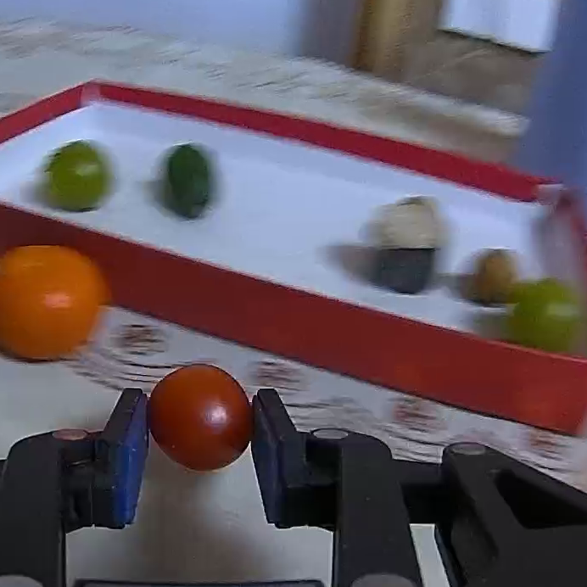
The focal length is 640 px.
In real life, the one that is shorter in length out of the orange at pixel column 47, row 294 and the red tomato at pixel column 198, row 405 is the red tomato.
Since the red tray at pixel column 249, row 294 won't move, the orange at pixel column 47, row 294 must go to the right in the image to meet it.
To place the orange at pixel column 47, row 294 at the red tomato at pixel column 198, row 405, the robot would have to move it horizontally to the right in the image.
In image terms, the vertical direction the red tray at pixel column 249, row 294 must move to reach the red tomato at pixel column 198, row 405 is down.
